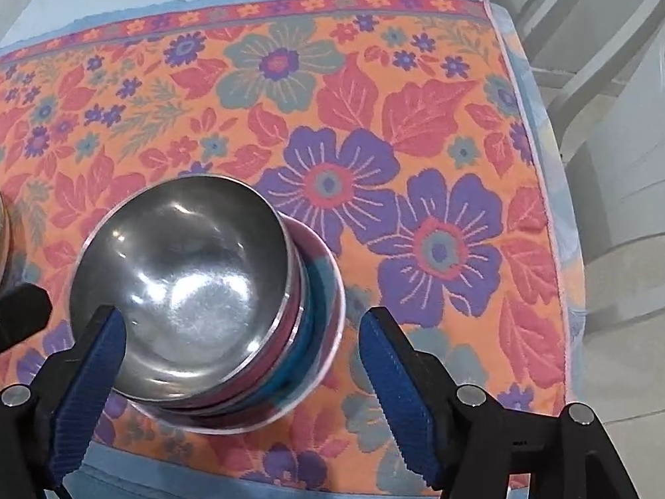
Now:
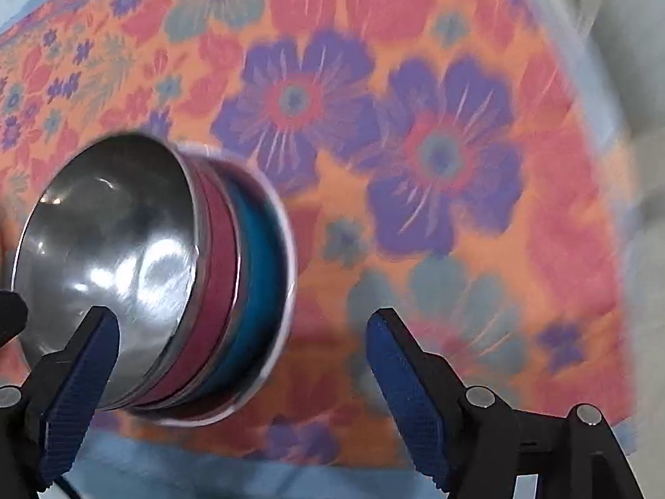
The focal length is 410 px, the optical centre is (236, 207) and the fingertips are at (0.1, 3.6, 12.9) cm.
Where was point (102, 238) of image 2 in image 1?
[175, 262]
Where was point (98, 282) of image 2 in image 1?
[163, 298]
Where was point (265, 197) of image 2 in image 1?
[324, 255]
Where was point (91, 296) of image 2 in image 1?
[146, 309]
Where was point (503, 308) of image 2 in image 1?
[473, 373]
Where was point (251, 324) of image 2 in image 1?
[289, 362]
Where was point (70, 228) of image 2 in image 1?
[141, 248]
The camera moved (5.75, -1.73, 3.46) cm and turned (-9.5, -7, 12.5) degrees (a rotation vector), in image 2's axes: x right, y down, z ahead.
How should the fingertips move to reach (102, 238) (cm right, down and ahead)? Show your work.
Same point in image 1: (175, 262)
Lens distortion: small
Corrected for the turn = (175, 262) rotated by (9.5, 7, -12.5) degrees = (231, 200)
Shift in x = 231 - 102 = 129 px
Pixels from centre = 231 - 236 = -5 px
Depth = (focal length · move right - pixels from centre · move ahead) / shift = (410 · 5.75 - (-5) · 3.46) / 129 = (2357.5 - (-17.3)) / 129 = 2374.8 / 129 = 18.4 cm
Right of the camera ≈ -6.3 cm
Down from the camera ≈ 1.4 cm
From the fingertips = (right, down, depth) - fingertips = (-6.3, 1.4, 18.4) - (0.1, 3.6, 12.9) = (-6.4, -2.2, 5.5) cm
Would closing now pinch that exact spot? no
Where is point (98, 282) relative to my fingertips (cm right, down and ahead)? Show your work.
Same point in image 1: (163, 298)
Lens distortion: small
Corrected for the turn = (163, 298) rotated by (9.5, 7, -12.5) degrees = (228, 236)
Shift in x = 228 - 98 = 130 px
Pixels from centre = 228 - 236 = -8 px
Depth = (focal length · move right - pixels from centre · move ahead) / shift = (410 · 5.75 - (-8) · 3.46) / 130 = (2357.5 - (-27.68)) / 130 = 2385.18 / 130 = 18.3 cm
Right of the camera ≈ -6.5 cm
Down from the camera ≈ 3.5 cm
From the fingertips = (right, down, depth) - fingertips = (-6.5, 3.5, 18.3) - (0.1, 3.6, 12.9) = (-6.6, -0.1, 5.4) cm
Would closing now pinch that exact spot? no
